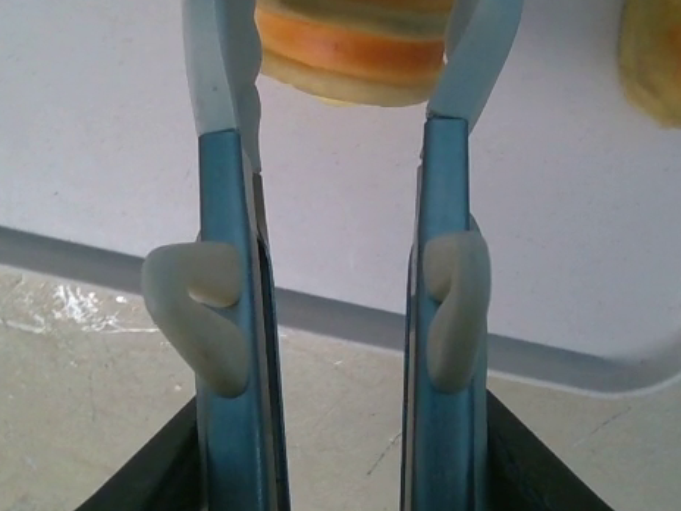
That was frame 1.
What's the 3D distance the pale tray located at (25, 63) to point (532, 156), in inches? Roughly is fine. Around 6 inches, point to point.
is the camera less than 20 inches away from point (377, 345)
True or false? true
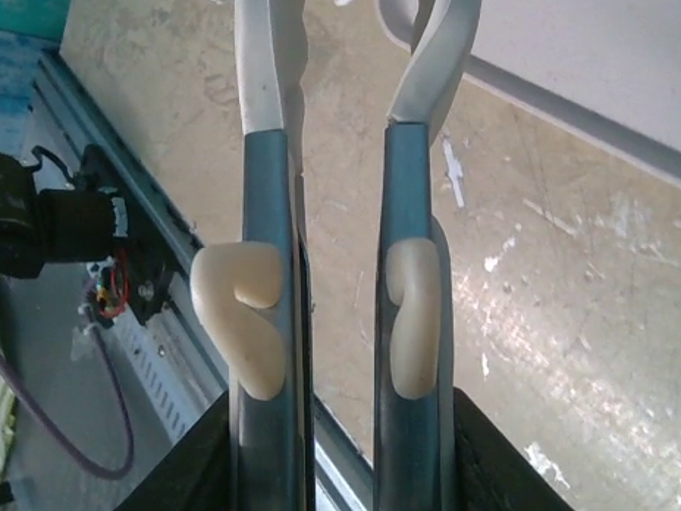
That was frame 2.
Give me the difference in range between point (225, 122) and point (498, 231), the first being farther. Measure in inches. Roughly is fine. It's 6 inches farther away.
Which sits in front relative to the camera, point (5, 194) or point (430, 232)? Pretty sure it's point (430, 232).
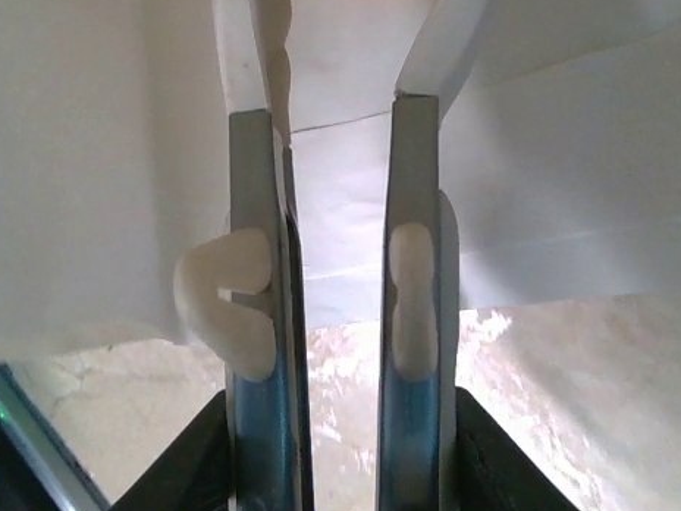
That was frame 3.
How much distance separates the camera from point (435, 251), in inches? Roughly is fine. Point (435, 251) sits about 3 inches away.
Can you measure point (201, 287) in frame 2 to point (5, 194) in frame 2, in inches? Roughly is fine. It comes to 16 inches.
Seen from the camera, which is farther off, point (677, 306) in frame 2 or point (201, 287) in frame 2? Point (677, 306) in frame 2, I'd say.
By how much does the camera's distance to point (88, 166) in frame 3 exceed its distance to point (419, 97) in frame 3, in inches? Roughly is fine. Point (88, 166) in frame 3 is 5 inches farther back.
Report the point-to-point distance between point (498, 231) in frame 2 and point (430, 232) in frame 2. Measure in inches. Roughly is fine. I'd say 7 inches.
